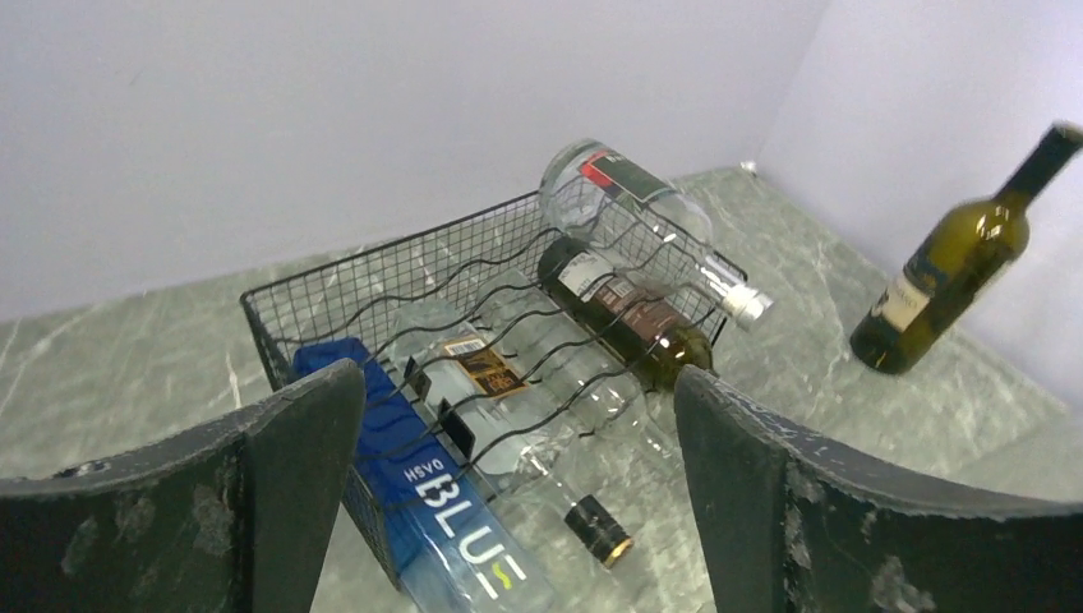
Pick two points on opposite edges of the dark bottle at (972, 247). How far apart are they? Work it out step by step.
True size ≈ 7.2 cm
Edge pixels: (942, 218), (999, 273)
Size in the image = √((999 − 942)² + (273 − 218)²) = 79 px
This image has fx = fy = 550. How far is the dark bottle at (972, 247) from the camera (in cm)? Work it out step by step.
Depth = focal length × true size ÷ size in the image = 550 × 7.2 ÷ 79 = 50.1 cm
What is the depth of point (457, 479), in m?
0.401
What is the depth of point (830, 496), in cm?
7.3
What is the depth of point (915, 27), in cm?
72.1
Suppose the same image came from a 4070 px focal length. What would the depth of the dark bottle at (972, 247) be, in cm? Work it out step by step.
Depth = focal length × true size ÷ size in the image = 4070 × 7.2 ÷ 79 = 370.9 cm
